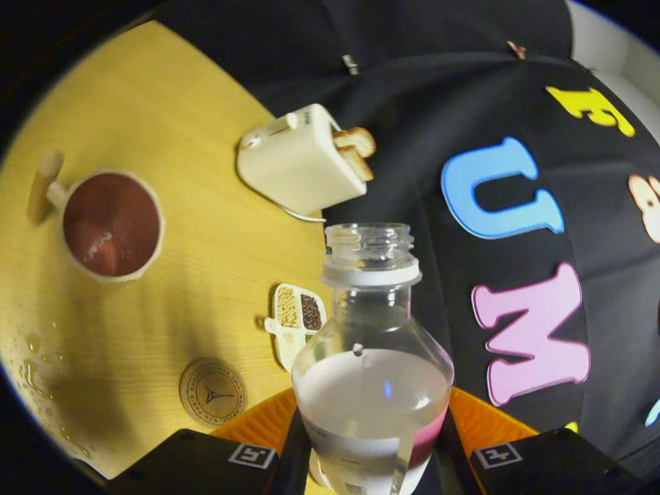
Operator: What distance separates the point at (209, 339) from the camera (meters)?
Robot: around 0.276 m
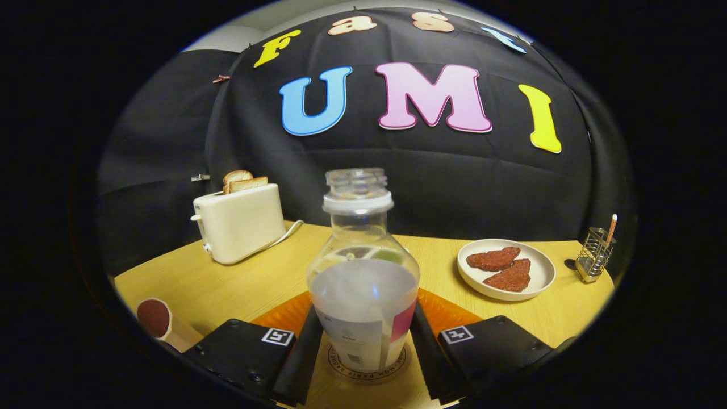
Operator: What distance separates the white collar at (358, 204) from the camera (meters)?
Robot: around 0.084 m
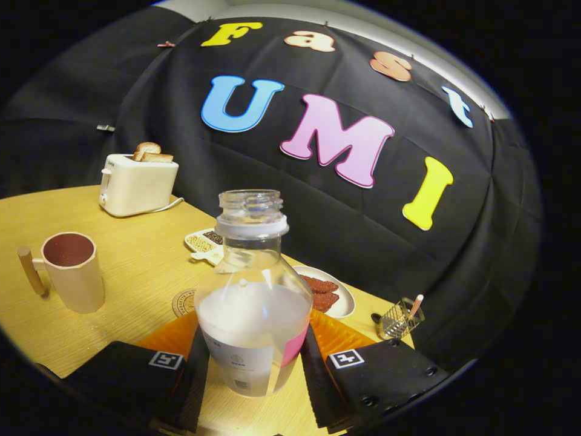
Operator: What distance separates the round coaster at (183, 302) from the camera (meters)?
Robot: around 0.247 m
